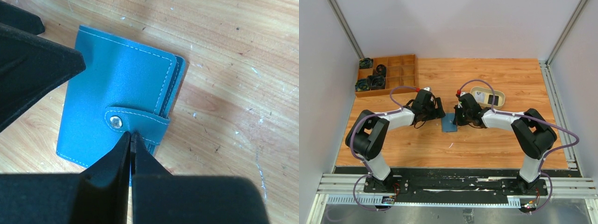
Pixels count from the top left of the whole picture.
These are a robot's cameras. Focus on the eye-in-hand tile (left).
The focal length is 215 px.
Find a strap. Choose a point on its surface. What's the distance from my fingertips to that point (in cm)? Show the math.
Where the fingertips would meet: at (132, 138), depth ≈ 14.9 cm
Strap: at (143, 119), depth ≈ 14.9 cm
Ahead = object depth - fingertip depth = 14.9 - 14.9 = 0.0 cm
Right of the fingertips ≈ 0.8 cm
Down from the fingertips ≈ -1.3 cm
Total distance = √(ahead² + right² + down²) = √(0.0² + 0.8² + (-1.3)²) = 1.5 cm
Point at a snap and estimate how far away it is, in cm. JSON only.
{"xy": [115, 122], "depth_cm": 15.6}
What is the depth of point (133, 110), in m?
0.15
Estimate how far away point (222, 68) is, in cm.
13.5
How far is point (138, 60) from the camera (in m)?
0.14
